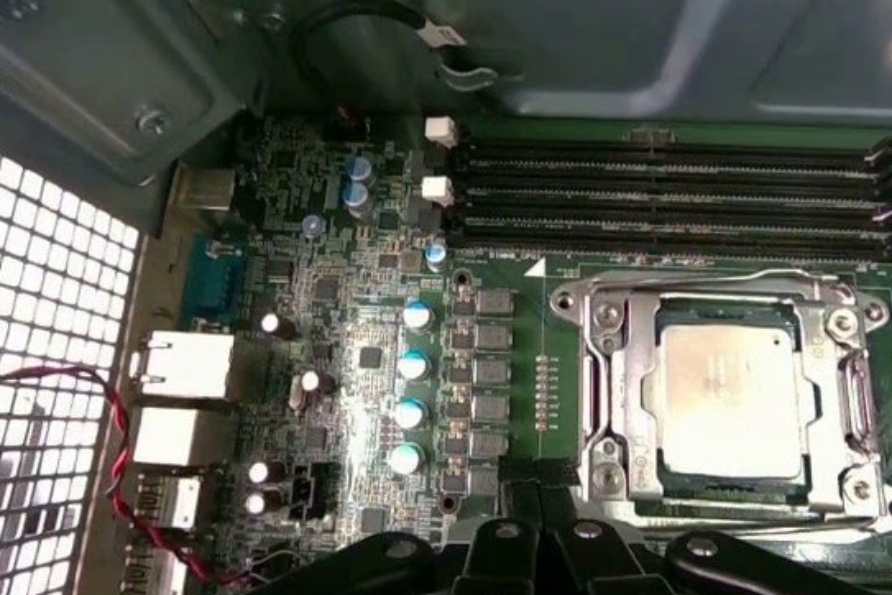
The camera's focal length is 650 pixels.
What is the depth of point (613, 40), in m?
0.186
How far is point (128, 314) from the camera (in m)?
0.169
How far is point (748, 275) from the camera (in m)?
0.200
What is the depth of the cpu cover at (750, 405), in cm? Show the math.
Actual size: about 8.4 cm
Endpoints: (579, 405), (874, 405)
Apparent size = 874 - 579 = 295 px
Distance from the camera = focal length * actual size / apparent size = 650 * 8.4 / 295 = 18.5 cm
